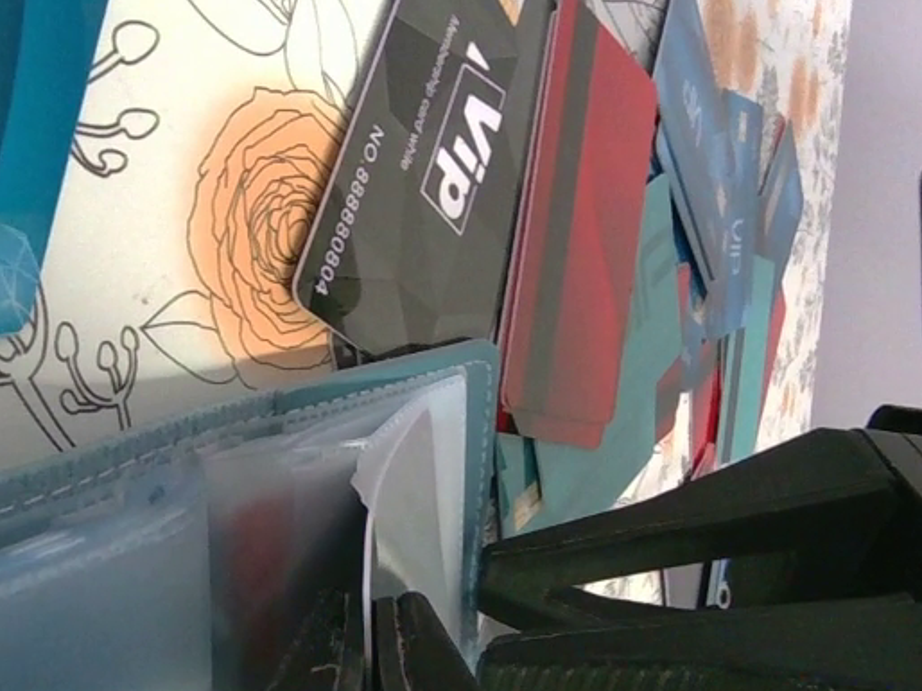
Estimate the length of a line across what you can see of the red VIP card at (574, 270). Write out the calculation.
Real span ~ 9.3 cm
Edge pixels: (549, 439), (610, 35)
Apparent span = sqrt((610 - 549)**2 + (439 - 35)**2) = 409 px
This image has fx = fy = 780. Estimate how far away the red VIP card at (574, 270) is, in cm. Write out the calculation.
Distance from the camera = focal length * real span / apparent span = 780 * 9.3 / 409 = 17.7 cm
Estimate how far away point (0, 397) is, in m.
0.076
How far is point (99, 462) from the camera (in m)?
0.083
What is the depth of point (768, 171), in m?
0.330
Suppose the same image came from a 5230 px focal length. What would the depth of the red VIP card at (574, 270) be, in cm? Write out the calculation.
Distance from the camera = focal length * real span / apparent span = 5230 * 9.3 / 409 = 118.9 cm
